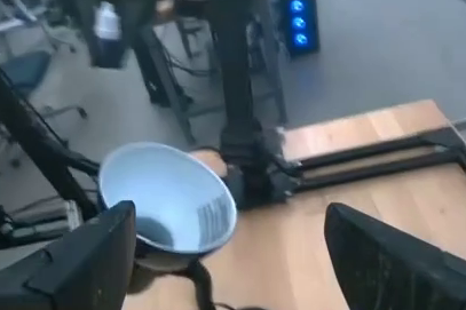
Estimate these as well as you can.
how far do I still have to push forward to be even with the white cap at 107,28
About 222 mm
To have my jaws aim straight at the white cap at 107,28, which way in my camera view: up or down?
Up
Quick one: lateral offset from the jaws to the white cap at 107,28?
Left by 84 mm
